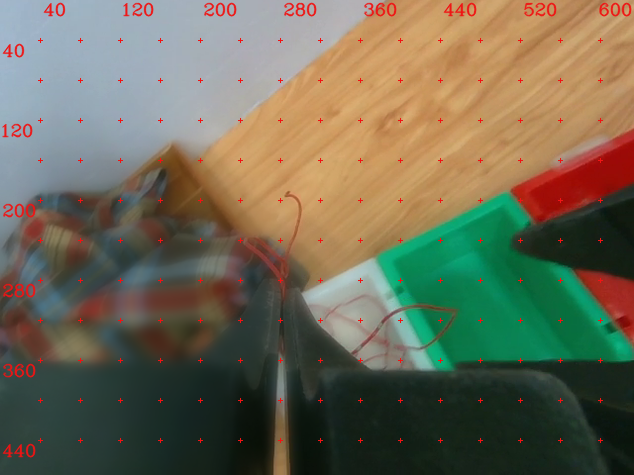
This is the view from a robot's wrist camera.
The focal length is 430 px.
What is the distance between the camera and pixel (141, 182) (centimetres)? About 47.5 centimetres.
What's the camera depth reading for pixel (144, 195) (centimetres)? Somewhere near 43.7 centimetres.
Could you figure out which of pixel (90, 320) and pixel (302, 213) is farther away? Pixel (302, 213) is further.
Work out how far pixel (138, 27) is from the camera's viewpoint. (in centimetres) Roughly 40.1 centimetres.
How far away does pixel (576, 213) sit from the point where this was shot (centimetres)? Estimated at 20.4 centimetres.
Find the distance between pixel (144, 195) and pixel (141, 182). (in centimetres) roughly 4.6 centimetres
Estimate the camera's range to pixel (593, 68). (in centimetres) It's about 47.2 centimetres away.
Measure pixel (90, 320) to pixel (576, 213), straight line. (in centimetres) About 32.8 centimetres apart.
